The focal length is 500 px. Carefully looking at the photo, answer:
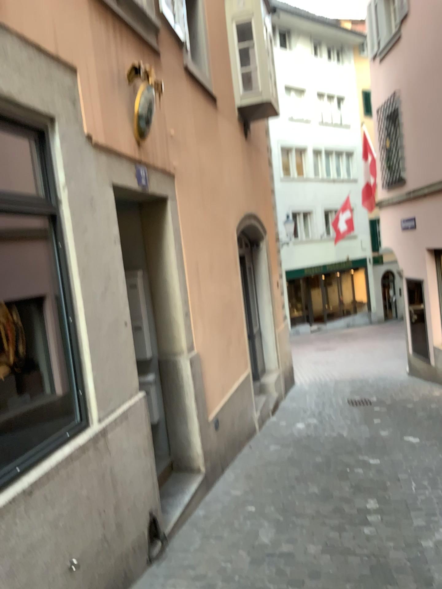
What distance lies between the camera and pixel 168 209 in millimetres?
4227

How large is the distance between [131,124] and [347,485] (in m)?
3.37

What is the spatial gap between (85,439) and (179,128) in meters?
3.03

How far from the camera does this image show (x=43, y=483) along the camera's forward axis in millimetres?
2209

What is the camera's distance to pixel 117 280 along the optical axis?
317 centimetres

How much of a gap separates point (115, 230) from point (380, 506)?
111 inches

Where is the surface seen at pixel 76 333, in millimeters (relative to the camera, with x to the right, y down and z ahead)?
(-793, 222, 2691)

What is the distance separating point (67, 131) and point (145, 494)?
2268 millimetres

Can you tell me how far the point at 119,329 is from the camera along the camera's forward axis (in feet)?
10.4

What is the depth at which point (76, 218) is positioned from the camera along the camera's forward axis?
2.72 meters

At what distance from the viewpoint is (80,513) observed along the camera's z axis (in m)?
2.46

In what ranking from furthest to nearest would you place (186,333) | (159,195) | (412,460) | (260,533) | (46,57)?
(412,460), (186,333), (159,195), (260,533), (46,57)

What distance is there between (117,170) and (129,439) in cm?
176

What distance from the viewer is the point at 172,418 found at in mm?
4418

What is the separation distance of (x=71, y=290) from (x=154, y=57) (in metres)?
2.41

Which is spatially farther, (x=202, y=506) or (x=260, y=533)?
(x=202, y=506)

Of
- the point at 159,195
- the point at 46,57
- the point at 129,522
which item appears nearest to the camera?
the point at 46,57

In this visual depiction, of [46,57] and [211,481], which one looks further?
[211,481]

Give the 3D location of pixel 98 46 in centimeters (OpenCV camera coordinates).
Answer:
(-78, -156, 313)

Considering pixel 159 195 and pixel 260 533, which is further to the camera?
pixel 159 195

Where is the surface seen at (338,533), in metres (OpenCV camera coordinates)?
(0.79, 1.64, 3.37)

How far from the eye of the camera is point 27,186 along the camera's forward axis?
2.78m

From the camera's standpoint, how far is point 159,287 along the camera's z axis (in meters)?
4.35
